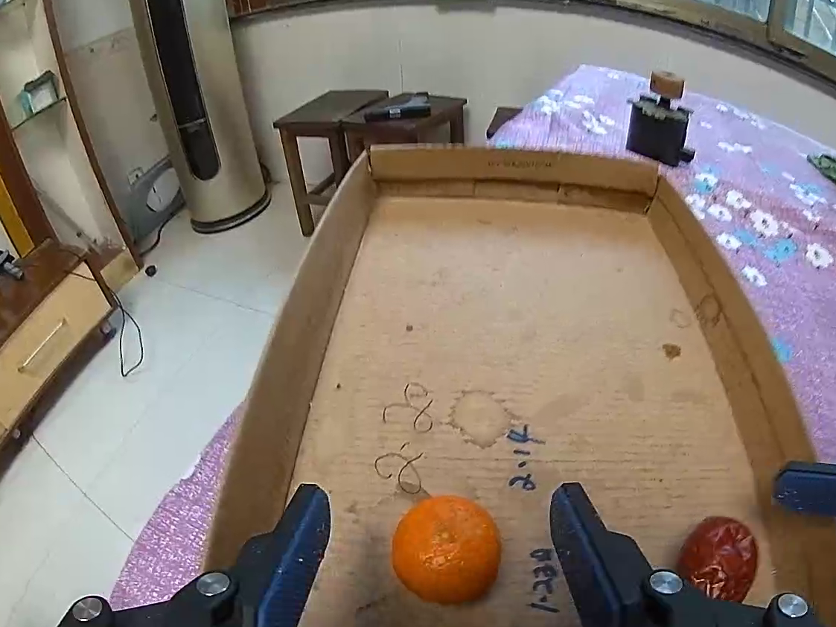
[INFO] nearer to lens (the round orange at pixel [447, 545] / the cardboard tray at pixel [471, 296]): The round orange
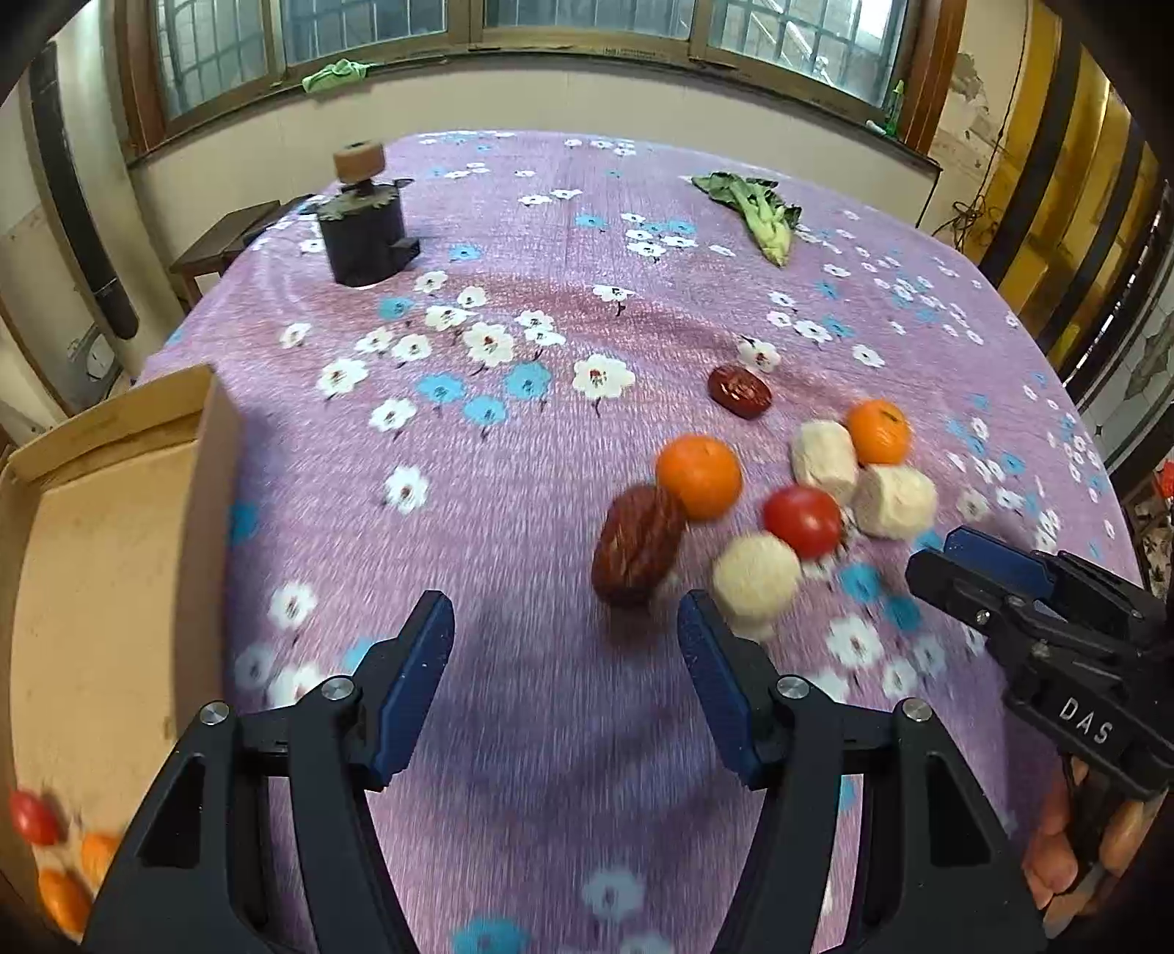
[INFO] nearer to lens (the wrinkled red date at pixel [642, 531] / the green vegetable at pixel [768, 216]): The wrinkled red date
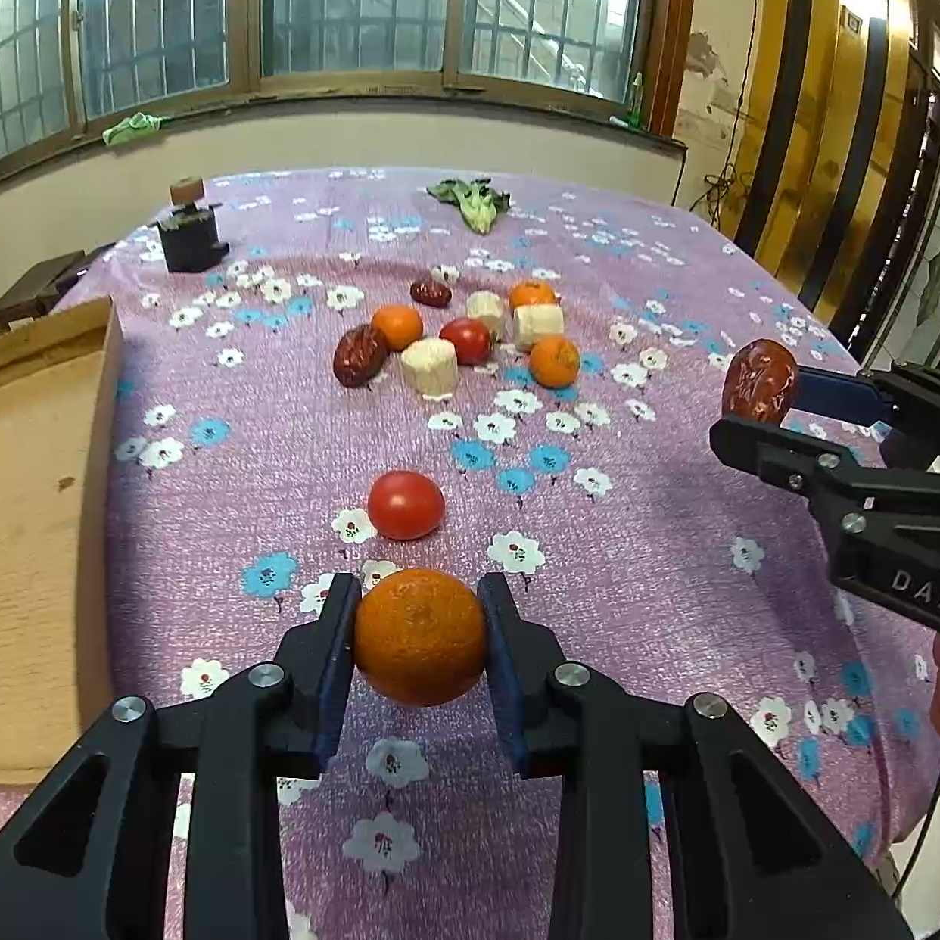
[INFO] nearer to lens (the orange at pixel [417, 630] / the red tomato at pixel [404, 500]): The orange
